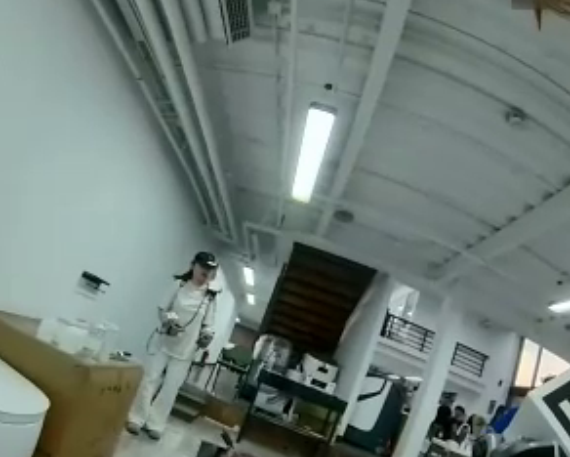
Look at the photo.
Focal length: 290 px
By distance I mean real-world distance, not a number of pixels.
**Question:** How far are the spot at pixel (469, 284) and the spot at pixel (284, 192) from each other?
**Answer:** About 9.1 ft.

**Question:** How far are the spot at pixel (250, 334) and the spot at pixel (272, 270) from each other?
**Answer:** About 4.0 ft.

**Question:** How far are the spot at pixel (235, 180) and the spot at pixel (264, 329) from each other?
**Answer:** About 8.4 ft.

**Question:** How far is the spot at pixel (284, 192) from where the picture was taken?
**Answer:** Depth: 11.5 ft.

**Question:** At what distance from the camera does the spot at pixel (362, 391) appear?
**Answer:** Looks like 11.9 ft.

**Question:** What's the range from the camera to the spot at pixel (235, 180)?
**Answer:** The camera is 12.5 ft from the spot at pixel (235, 180).

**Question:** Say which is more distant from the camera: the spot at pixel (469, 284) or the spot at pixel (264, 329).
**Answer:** The spot at pixel (264, 329), it's more distant.

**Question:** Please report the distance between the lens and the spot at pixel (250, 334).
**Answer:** Depth: 16.0 ft.

